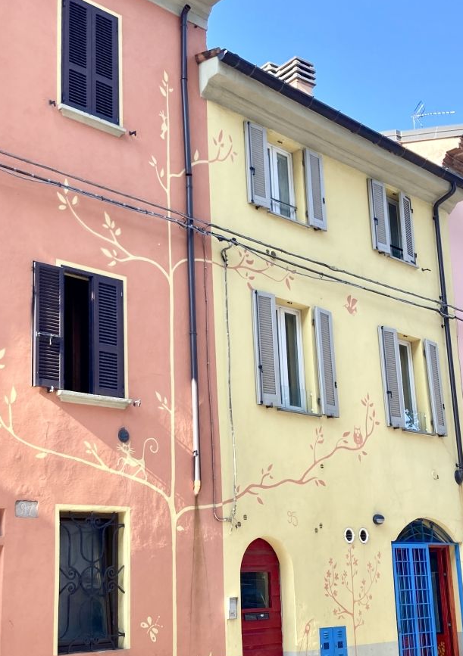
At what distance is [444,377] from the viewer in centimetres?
1619

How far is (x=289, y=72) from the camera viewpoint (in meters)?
16.5

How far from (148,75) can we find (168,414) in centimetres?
443

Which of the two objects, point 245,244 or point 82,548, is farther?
point 245,244

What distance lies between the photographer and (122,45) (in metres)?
12.0

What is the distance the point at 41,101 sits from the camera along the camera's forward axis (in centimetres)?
1087

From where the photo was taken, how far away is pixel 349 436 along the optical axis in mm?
13757

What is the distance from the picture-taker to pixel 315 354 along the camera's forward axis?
13.6 meters

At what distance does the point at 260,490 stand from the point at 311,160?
5.24 meters

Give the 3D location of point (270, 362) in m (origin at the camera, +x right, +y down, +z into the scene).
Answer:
(0.53, 0.47, 12.75)

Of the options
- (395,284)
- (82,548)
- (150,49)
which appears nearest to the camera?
(82,548)

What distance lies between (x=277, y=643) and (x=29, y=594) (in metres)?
4.09

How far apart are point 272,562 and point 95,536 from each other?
3.02m

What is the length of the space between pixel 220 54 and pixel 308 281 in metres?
3.43

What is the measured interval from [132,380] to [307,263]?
4.00 meters

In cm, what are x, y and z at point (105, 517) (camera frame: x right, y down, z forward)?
(-140, 212, 1050)

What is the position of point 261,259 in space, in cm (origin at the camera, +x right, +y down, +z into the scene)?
(42, -96, 1311)

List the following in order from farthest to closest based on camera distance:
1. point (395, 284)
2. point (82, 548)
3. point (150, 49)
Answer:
point (395, 284)
point (150, 49)
point (82, 548)

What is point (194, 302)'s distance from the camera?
1191 centimetres

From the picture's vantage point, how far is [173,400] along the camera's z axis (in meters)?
11.4

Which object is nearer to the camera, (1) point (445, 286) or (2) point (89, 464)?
(2) point (89, 464)

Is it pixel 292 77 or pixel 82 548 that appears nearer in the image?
pixel 82 548

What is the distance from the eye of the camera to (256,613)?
39.7 feet
